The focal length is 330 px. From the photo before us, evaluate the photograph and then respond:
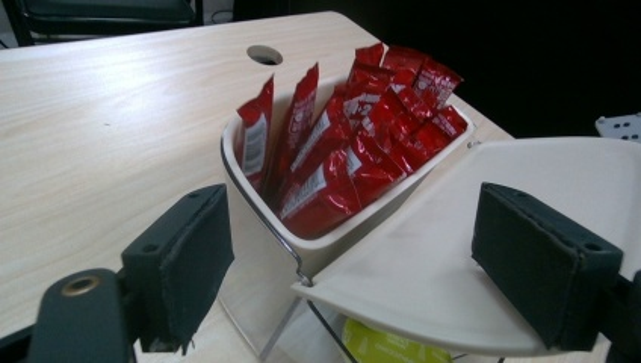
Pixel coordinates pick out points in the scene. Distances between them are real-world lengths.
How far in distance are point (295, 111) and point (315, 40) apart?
0.421m

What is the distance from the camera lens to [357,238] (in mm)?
135

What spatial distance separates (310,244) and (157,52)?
14.38 inches

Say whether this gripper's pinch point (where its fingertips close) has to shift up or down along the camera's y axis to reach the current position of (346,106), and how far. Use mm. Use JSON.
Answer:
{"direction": "up", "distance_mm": 46}

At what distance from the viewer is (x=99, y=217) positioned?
0.238 m

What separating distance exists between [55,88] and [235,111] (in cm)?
16.3

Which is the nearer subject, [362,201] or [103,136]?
[362,201]

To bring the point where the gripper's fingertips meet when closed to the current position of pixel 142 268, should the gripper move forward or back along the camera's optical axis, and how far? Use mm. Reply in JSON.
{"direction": "back", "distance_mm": 52}

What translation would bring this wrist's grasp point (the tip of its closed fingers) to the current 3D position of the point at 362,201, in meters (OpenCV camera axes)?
(0.008, 0.001, 0.028)

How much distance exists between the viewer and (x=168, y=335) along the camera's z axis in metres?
0.065

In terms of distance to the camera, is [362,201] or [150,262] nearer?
[150,262]

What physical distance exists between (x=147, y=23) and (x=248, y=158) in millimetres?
931

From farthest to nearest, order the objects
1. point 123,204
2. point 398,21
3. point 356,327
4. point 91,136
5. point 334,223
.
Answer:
point 398,21 > point 91,136 > point 123,204 > point 356,327 > point 334,223

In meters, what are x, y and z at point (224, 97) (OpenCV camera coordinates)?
(-0.107, -0.094, 0.365)

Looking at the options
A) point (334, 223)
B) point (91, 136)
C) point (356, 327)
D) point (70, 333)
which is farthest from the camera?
point (91, 136)

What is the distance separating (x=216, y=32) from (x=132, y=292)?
45.7 centimetres

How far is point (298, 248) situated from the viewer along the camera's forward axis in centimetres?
11.7

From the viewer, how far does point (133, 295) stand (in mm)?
62

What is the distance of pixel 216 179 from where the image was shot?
29.2 centimetres

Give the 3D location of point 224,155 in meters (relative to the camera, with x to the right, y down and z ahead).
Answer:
(-0.039, -0.011, 0.133)

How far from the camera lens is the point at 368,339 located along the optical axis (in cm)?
15.3

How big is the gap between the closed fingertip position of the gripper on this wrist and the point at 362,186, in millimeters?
30

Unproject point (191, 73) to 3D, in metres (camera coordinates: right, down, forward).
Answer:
(-0.148, -0.124, 0.374)

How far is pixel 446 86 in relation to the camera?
0.676 feet

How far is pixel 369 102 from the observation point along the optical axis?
19.3cm

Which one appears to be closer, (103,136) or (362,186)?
(362,186)

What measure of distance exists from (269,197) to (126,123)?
20.5cm
